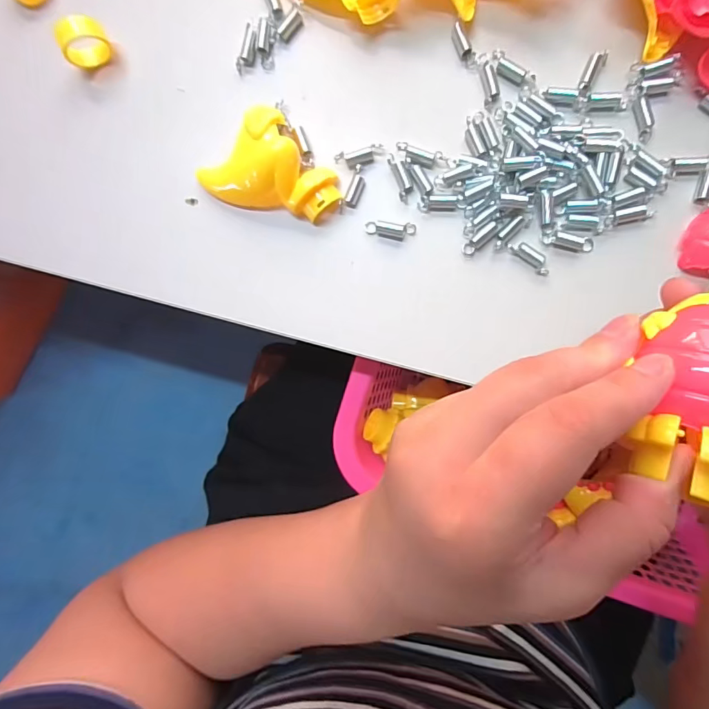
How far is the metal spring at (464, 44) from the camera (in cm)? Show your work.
Endpoints: (453, 23), (471, 65)
True span ≈ 2.5 cm
Span in the image = √((471 - 453)² + (65 - 23)²) = 46 px
Focal length ≈ 450 px
Distance from the camera = focal length × true span / span in the image = 450 × 2.5 / 46 = 24.5 cm
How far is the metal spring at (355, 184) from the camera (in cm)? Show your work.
Endpoints: (361, 165), (344, 208)
True span ≈ 2.6 cm
Span in the image = √((361 - 344)² + (208 - 165)²) = 46 px
Distance from the camera = focal length × true span / span in the image = 450 × 2.6 / 46 = 25.4 cm
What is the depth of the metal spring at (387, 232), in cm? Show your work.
Endpoints: (364, 229), (415, 233)
True span ≈ 2.9 cm
Span in the image = √((415 - 364)² + (233 - 229)²) = 51 px
Distance from the camera = focal length × true span / span in the image = 450 × 2.9 / 51 = 25.6 cm
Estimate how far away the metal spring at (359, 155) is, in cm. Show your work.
Endpoints: (335, 161), (384, 149)
True span ≈ 2.9 cm
Span in the image = √((384 - 335)² + (161 - 149)²) = 50 px
Distance from the camera = focal length × true span / span in the image = 450 × 2.9 / 50 = 26.1 cm
